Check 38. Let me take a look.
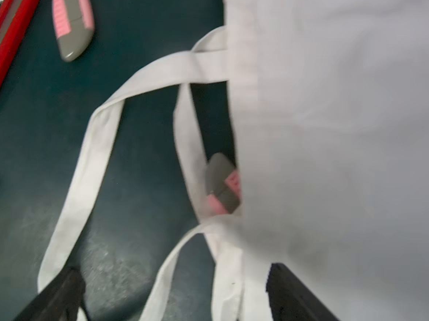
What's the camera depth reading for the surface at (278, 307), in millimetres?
Approx. 97 mm.
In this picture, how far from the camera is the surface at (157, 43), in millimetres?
Approx. 221 mm.
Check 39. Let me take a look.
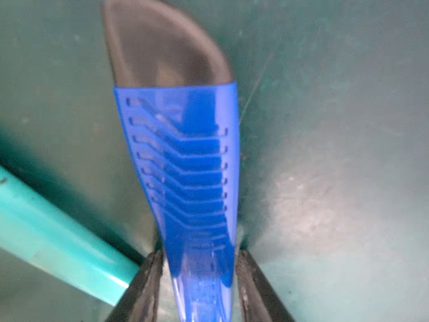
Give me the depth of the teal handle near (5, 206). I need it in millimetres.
Approx. 66 mm.
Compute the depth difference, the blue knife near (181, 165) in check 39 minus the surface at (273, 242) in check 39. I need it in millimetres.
Approx. -30 mm.
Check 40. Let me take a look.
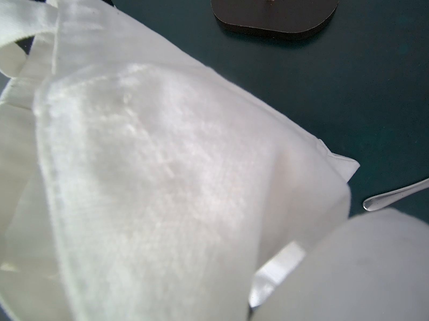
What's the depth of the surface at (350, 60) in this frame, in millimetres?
Approx. 281 mm.
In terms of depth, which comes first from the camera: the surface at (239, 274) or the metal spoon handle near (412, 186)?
The surface at (239, 274).
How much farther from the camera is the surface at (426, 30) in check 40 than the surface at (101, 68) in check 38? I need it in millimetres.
48 mm.
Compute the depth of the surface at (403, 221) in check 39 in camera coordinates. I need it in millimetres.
Approx. 91 mm.
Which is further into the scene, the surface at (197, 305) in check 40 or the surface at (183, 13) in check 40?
The surface at (183, 13) in check 40.
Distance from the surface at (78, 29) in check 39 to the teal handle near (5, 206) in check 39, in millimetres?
Approx. 63 mm.
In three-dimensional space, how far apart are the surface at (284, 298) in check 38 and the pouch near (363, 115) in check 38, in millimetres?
Approx. 158 mm.
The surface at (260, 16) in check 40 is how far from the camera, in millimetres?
Approx. 311 mm.
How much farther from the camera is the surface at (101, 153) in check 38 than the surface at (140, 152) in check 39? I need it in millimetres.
140 mm.
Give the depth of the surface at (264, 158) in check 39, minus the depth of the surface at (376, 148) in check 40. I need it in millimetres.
-184 mm.
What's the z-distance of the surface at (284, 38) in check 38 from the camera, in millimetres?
Approx. 200 mm.
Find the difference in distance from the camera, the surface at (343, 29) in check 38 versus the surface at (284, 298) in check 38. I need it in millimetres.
Approx. 116 mm.
